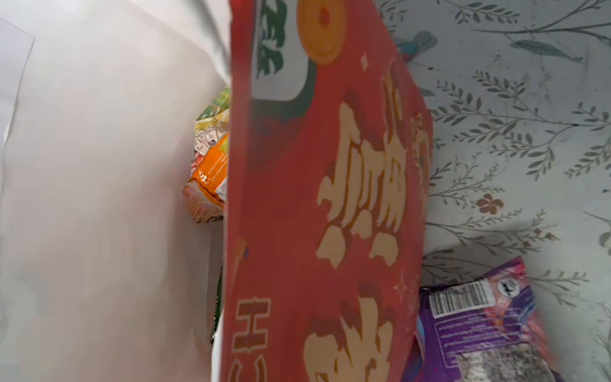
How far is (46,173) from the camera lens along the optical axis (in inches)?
6.75

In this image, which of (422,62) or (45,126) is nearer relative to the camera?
(45,126)

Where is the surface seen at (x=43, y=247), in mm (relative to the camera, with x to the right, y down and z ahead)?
(-123, 25, 173)

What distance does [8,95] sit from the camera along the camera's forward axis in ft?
0.493

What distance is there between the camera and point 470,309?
11.08 inches

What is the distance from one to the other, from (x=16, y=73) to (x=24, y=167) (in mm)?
38

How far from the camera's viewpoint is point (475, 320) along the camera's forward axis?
0.277 m

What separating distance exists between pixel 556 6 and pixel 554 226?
150 mm

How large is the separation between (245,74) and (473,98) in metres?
0.322

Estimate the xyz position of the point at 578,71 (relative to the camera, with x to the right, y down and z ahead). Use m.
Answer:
(0.179, -0.075, 0.332)

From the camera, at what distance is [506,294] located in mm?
278

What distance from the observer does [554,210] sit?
0.318 m

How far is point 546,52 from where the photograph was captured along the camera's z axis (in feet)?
1.122

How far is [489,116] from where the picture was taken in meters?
0.344

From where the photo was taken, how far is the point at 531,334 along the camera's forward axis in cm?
26.7

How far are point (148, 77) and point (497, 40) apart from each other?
0.272m

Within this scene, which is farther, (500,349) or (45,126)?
(500,349)

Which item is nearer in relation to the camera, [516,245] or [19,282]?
[19,282]

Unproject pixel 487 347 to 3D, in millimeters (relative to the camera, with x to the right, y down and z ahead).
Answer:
(102, 87, 269)

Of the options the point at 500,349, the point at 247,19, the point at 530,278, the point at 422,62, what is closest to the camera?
the point at 247,19

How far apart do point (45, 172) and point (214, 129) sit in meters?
0.098

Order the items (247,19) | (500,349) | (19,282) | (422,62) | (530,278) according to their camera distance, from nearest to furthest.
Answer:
(247,19) < (19,282) < (500,349) < (530,278) < (422,62)

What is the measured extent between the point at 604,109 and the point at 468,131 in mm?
77
